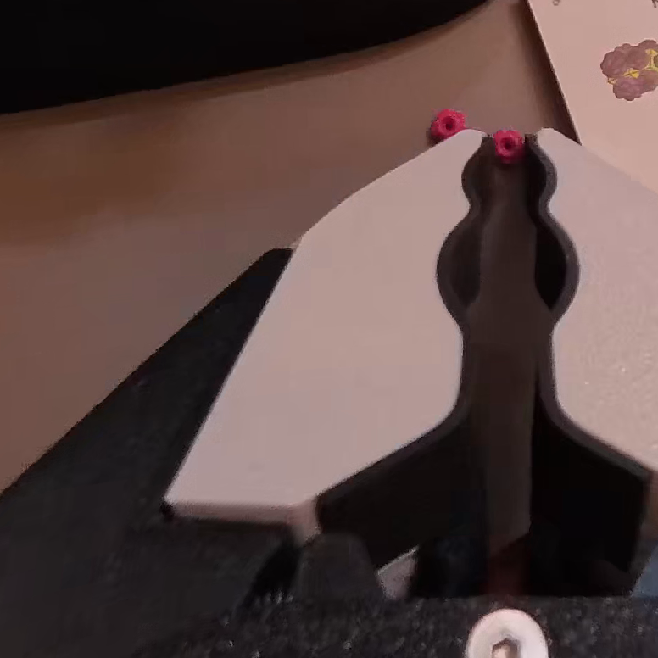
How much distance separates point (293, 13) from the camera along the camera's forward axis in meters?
0.131

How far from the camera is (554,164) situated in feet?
0.345

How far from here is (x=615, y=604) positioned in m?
0.055

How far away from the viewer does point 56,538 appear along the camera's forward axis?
0.246 ft

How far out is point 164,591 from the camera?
6.9 cm

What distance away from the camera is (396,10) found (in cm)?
12.9

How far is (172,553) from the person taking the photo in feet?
0.233

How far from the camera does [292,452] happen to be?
0.076 meters

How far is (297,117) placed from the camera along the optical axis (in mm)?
149
